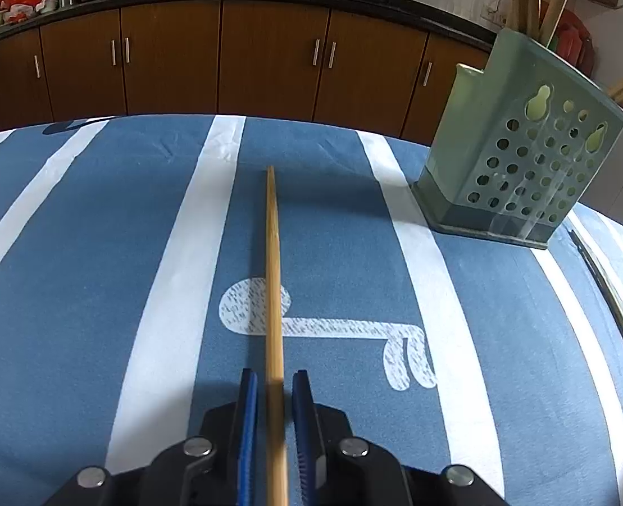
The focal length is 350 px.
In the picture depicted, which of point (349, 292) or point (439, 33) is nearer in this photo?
point (349, 292)

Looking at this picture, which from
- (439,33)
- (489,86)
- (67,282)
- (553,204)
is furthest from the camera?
(439,33)

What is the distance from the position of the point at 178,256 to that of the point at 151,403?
77mm

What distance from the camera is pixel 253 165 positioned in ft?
0.780

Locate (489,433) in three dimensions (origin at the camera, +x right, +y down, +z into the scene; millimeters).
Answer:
(81, 76, 122)

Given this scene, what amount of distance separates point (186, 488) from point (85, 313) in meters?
0.108

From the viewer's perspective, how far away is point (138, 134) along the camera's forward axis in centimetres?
25.4

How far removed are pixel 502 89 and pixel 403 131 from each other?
131.2 centimetres

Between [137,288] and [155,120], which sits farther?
[155,120]

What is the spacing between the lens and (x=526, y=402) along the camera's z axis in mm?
137

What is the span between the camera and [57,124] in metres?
0.262

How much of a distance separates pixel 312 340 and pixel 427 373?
54 mm

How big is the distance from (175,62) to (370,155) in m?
1.146

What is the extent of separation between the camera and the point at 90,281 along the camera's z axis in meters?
0.142

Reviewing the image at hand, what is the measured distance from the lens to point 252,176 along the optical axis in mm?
228

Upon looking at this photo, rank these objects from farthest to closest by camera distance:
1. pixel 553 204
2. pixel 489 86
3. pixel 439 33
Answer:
pixel 439 33, pixel 553 204, pixel 489 86

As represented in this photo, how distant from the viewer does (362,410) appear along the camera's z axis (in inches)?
4.83

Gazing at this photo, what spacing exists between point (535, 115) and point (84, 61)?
1.450 meters

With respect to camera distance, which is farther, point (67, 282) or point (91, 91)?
point (91, 91)

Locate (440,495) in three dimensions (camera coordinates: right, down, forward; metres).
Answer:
(0.031, 0.053, 0.060)

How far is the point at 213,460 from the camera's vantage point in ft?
0.222

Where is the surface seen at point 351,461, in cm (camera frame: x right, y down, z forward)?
(1.0, 4.7, 6.8)

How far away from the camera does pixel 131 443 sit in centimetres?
9.5
